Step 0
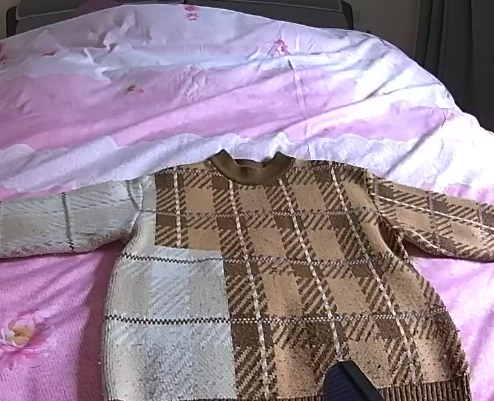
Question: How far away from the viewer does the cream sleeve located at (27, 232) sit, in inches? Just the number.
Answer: 17.8

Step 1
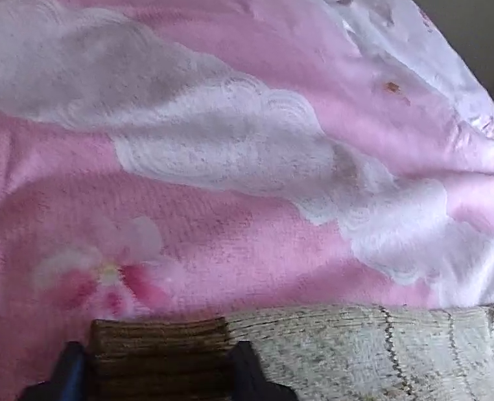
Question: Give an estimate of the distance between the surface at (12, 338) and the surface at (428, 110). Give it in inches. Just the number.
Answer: 22.1

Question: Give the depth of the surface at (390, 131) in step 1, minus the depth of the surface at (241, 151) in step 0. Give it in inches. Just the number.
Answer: -10.0

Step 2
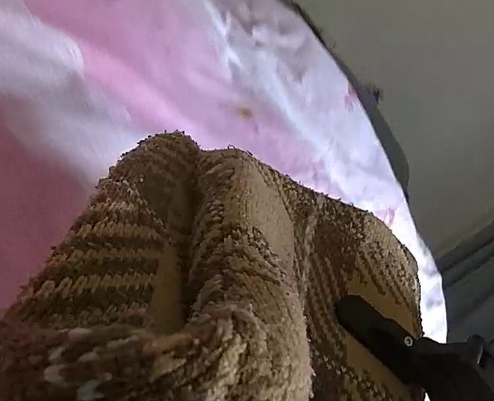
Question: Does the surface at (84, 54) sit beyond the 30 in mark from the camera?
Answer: no

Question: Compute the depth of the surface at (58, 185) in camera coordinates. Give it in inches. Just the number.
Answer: 9.5

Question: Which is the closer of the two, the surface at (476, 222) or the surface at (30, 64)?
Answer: surface at (30, 64)

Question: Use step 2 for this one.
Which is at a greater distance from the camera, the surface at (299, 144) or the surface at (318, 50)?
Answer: surface at (318, 50)

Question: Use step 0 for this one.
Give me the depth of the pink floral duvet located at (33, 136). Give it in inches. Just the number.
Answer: 25.4

